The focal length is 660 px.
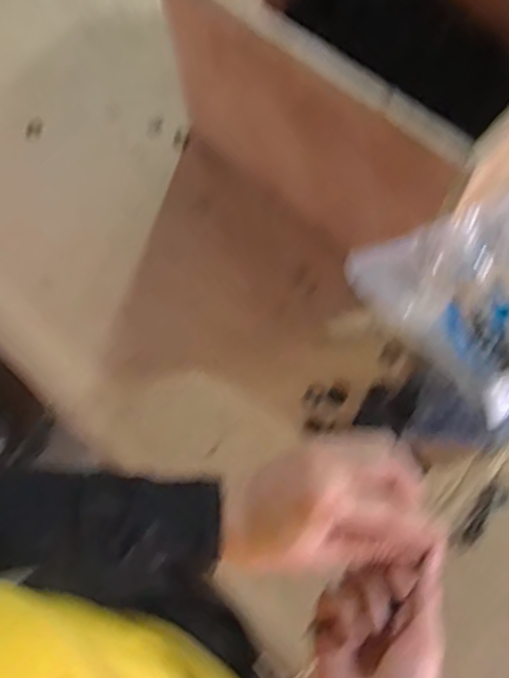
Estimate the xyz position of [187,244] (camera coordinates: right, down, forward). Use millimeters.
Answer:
(-73, -103, 711)

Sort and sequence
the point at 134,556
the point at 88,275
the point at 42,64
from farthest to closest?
1. the point at 42,64
2. the point at 88,275
3. the point at 134,556

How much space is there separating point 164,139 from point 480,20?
35.6 cm

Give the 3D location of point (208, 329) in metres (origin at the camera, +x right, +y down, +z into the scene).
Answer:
(-0.048, -0.010, 0.683)

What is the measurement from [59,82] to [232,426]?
47.7 centimetres

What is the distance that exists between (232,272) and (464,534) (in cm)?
34.4

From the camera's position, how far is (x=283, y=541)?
15.17 inches

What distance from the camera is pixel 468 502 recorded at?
610mm

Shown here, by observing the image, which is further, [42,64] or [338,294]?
[42,64]

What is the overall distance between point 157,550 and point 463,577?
0.320 m

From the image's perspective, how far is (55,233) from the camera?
713 mm

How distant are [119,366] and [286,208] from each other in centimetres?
24.4

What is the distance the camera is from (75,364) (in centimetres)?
68.0

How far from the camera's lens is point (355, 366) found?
0.657 meters

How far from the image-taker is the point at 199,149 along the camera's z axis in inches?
29.26

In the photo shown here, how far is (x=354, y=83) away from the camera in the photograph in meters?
0.490

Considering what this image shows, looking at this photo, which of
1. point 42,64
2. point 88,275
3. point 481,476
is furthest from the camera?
point 42,64

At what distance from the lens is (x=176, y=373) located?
26.27 inches

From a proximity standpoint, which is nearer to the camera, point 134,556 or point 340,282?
point 134,556

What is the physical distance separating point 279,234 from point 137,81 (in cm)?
26.8

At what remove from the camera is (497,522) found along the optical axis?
1.987ft

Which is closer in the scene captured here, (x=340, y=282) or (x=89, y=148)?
(x=340, y=282)

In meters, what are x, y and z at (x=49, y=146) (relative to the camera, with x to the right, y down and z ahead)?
(-0.239, -0.225, 0.759)
